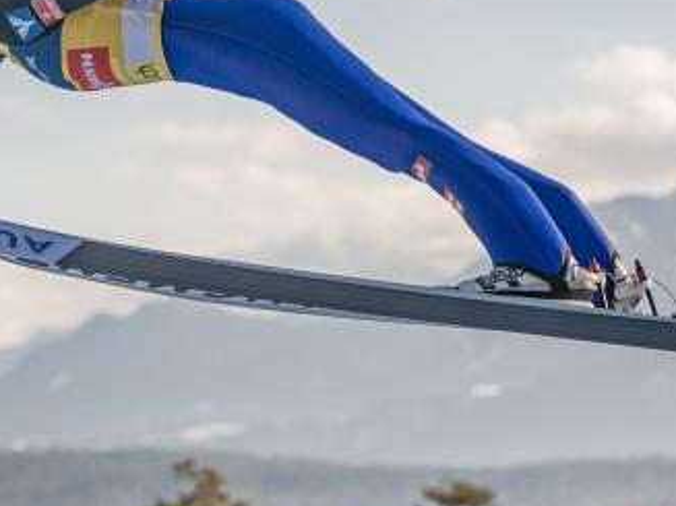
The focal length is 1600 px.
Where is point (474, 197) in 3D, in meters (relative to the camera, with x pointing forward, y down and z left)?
(6.68, -0.23, -0.57)

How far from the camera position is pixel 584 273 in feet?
22.1

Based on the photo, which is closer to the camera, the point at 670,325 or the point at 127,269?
the point at 670,325

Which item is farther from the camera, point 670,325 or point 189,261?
point 189,261

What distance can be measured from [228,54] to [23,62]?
1096 mm

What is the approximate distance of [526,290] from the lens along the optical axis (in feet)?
21.7

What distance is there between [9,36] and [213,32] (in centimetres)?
98

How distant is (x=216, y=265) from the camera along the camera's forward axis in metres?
7.38

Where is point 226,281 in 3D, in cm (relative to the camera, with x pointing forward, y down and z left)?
(728, 13, 51)

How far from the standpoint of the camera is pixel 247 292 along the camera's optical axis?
7.16 metres

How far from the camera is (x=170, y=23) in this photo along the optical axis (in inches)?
285

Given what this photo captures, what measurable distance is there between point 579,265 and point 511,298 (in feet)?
2.09

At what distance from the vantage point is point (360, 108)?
6859mm

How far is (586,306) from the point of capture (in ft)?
21.6

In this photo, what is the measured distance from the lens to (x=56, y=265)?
7.70 m

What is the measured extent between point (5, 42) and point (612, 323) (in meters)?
3.13

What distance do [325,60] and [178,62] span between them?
29.9 inches

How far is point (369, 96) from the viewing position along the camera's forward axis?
6.87 metres

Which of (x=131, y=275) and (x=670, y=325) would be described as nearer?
(x=670, y=325)

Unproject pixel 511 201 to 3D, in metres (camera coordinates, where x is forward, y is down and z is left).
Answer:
(6.65, -0.21, -0.72)

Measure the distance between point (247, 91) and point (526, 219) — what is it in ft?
4.71
